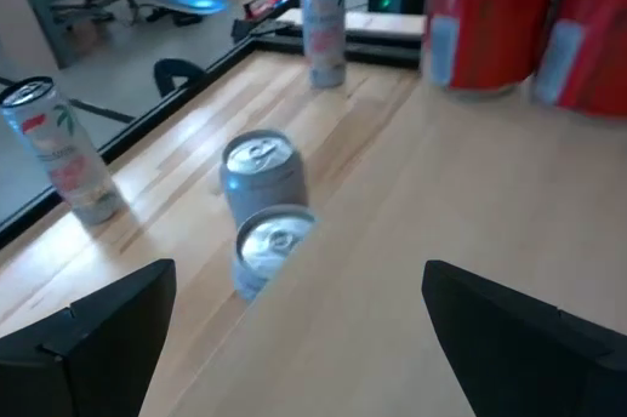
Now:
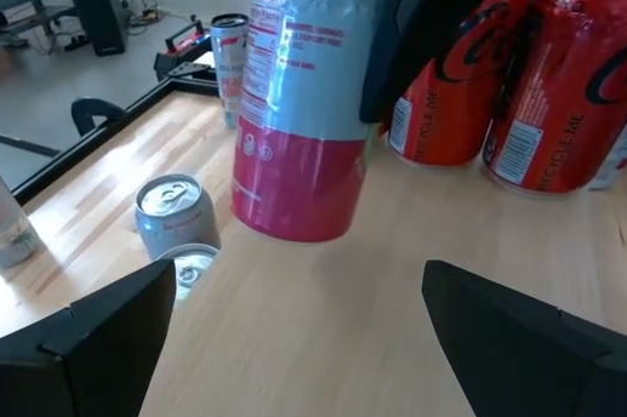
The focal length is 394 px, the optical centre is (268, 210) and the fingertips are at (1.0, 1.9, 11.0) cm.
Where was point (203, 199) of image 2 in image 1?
[294, 157]
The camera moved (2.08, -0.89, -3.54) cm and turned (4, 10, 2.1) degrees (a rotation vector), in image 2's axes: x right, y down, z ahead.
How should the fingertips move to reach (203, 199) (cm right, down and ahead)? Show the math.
Same point in image 1: (294, 157)
Lens distortion: small
Without the rotation = (294, 157) rotated by (-4, -10, -2.1) degrees = (224, 185)
Shift in x = 224 − 203 = 21 px
Pixels from centre = 224 − 268 = -44 px
Depth = (focal length × move right − pixels from centre × move ahead) / shift = (394 × 2.08 − (-44) × (-3.54)) / 21 = (819.52 − 155.76) / 21 = 663.76 / 21 = 31.6 cm
Right of the camera = (x − centre x) × depth / focal length = (203 − 268) × 31.6 / 394 = -5.2 cm
Down from the camera = (y − centre y) × depth / focal length = (199 − 210) × 31.6 / 394 = -0.9 cm
Offset = (right, down, depth) − fingertips = (-5.2, -0.9, 31.6) − (1.0, 1.9, 11.0) = (-6.2, -2.8, 20.6) cm
Between the fingers? no
